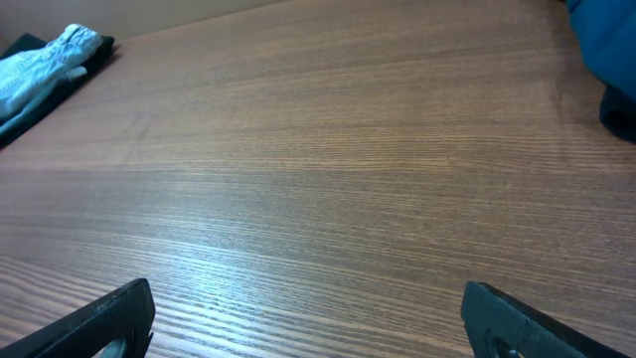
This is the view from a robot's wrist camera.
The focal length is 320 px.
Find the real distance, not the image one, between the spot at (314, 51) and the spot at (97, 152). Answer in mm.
around 312 mm
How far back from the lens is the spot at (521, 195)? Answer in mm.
around 210 mm
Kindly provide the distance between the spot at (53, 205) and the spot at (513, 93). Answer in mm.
around 494 mm
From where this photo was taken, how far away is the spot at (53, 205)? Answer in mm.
around 372 mm
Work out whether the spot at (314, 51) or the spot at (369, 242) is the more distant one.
the spot at (314, 51)
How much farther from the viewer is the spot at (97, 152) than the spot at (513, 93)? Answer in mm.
around 151 mm
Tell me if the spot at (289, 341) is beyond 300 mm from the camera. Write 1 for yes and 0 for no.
0
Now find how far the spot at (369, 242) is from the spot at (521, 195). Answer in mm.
around 104 mm
